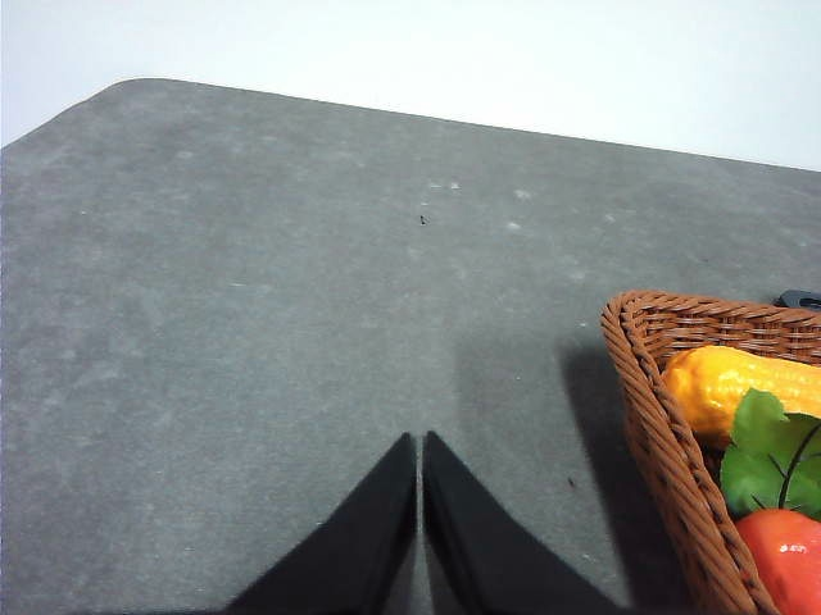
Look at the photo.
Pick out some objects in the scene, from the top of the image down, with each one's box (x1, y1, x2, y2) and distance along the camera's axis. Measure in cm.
1. brown wicker basket: [602, 291, 821, 615], 29.7 cm
2. yellow corn: [662, 346, 821, 447], 26.1 cm
3. green leaf: [721, 390, 821, 520], 21.8 cm
4. red tomato: [736, 509, 821, 615], 19.7 cm

